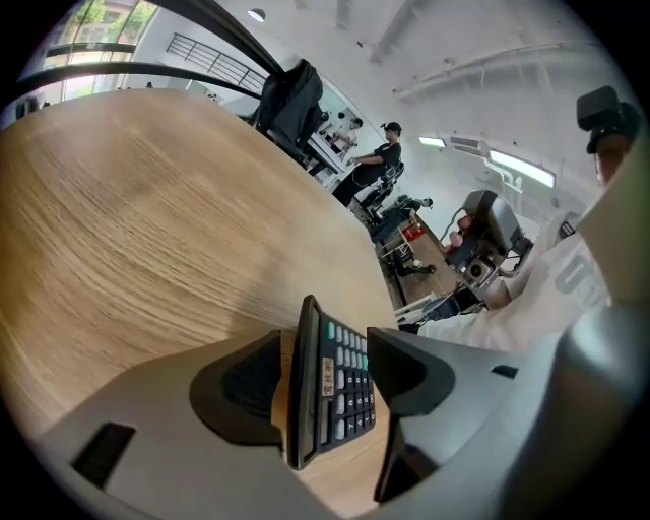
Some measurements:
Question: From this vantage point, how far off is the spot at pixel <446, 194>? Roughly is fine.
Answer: It's 345 cm away.

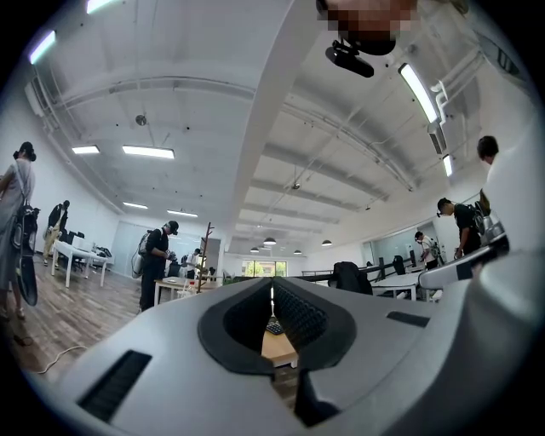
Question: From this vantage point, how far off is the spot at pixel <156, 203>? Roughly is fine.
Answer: It's 509 cm away.

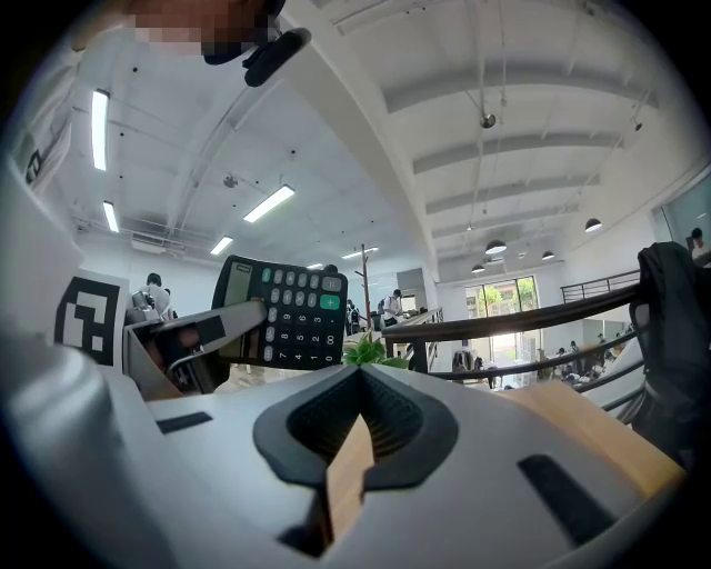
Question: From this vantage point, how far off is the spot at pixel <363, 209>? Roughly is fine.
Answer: It's 425 cm away.

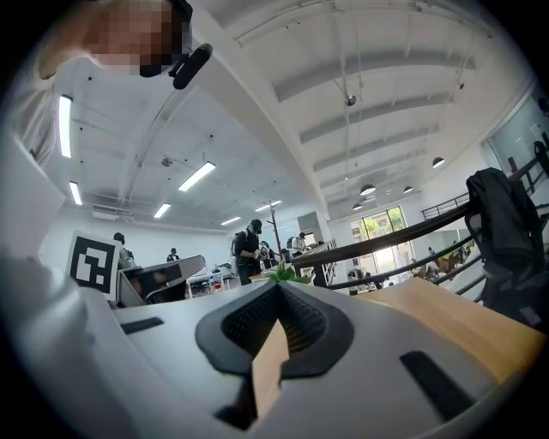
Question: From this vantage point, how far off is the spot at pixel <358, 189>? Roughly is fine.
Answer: It's 616 cm away.

